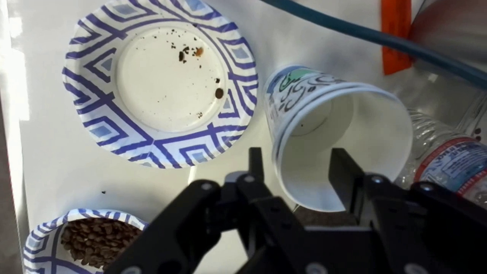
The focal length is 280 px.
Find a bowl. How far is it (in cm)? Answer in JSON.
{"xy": [163, 83], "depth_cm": 25.9}
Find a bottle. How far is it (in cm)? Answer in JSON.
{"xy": [455, 163], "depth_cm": 19.6}
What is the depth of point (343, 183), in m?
0.15
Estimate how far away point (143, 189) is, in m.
0.31
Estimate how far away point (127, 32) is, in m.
0.23
